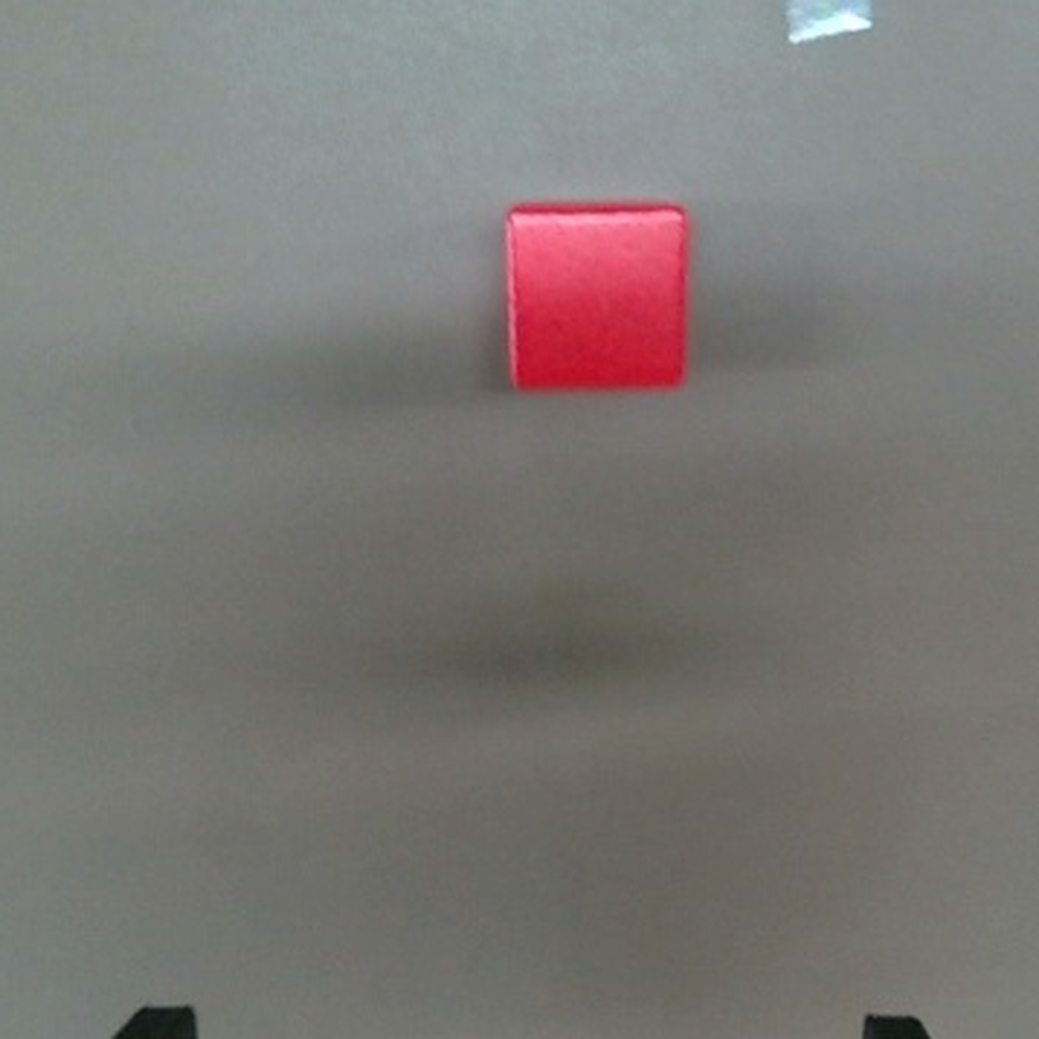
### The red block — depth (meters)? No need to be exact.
Depth: 0.31 m.

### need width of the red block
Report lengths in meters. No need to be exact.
About 0.05 m, judging by the image.

